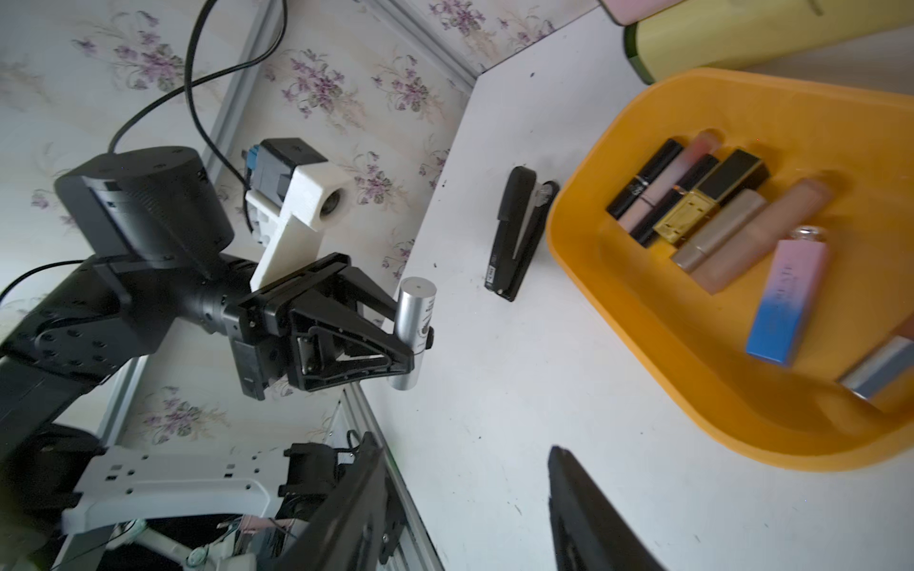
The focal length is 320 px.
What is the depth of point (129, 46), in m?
0.499
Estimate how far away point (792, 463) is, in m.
0.140
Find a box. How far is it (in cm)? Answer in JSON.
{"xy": [643, 317], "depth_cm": 25.7}
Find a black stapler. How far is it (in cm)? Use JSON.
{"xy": [519, 232], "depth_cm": 39.2}
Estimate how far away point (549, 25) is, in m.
0.566
